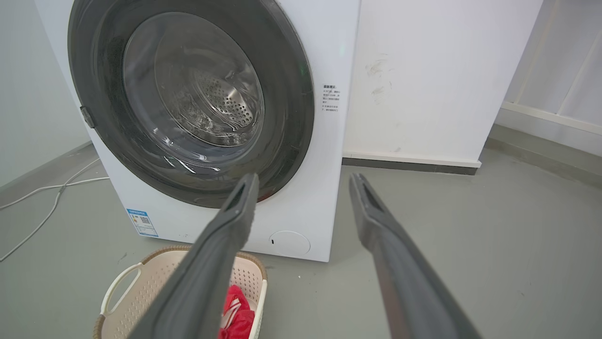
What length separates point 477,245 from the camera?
0.75 m

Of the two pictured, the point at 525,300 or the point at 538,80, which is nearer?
the point at 525,300

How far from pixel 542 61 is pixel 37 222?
92.16 inches

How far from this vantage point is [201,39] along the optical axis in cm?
42.8

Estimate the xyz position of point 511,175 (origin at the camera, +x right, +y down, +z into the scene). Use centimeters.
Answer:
(102.5, 4.1, 108.1)

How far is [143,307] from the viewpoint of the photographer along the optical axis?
0.50 m

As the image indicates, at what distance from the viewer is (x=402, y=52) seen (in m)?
0.87

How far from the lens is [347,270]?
0.69 metres

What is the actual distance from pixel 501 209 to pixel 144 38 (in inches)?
49.32

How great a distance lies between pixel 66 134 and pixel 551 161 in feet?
8.00

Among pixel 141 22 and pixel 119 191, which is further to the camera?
pixel 119 191

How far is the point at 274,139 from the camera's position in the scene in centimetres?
45.1

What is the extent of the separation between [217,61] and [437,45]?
0.81 m

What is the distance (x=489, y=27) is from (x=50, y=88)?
1846 millimetres

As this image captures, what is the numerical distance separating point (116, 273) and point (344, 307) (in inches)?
25.66

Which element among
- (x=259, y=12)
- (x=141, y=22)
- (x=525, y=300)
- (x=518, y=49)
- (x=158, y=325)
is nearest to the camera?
(x=158, y=325)

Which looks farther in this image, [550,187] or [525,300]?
[550,187]

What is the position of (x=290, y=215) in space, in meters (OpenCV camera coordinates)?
(-0.020, 0.122, 0.588)

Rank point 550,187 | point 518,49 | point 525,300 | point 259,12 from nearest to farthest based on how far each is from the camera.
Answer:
point 259,12
point 525,300
point 518,49
point 550,187

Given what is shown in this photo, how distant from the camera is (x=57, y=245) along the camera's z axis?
0.76 metres

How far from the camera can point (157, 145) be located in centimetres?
54.2

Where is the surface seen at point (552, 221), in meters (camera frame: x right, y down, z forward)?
(0.955, 0.203, 0.822)

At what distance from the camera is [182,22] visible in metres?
0.41
